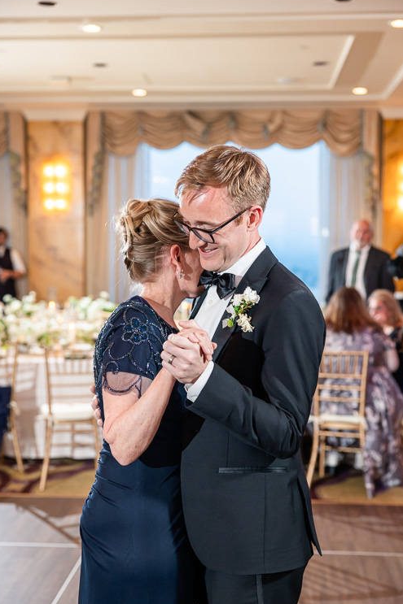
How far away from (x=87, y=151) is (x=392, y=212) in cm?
432

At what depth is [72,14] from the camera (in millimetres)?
5767

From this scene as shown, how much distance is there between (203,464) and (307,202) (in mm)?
8945

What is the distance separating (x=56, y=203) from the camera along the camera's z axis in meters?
9.62

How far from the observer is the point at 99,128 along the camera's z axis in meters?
9.59

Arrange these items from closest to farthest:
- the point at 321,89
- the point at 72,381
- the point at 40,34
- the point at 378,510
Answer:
the point at 378,510 → the point at 72,381 → the point at 40,34 → the point at 321,89

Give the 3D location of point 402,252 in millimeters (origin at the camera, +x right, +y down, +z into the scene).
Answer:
(1262, -312, 4308)

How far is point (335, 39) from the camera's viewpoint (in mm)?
6567

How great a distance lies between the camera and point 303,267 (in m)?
10.2

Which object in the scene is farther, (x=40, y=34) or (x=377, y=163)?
(x=377, y=163)

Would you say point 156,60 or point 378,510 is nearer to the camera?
point 378,510

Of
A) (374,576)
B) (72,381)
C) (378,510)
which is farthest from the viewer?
(72,381)

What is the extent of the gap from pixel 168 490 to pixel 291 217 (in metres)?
8.75

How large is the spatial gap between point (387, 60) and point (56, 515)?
219 inches

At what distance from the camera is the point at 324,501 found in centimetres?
464

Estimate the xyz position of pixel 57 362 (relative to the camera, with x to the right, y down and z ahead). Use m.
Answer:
(-1.12, 0.47, 5.35)

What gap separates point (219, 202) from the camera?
1576mm

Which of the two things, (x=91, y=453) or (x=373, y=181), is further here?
(x=373, y=181)

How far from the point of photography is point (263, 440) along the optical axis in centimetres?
141

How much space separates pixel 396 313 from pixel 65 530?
344cm

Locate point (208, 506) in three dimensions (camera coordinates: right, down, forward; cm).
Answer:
(2, 47, 158)

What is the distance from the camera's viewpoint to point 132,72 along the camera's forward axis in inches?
312

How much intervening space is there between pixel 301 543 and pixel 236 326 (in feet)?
1.74
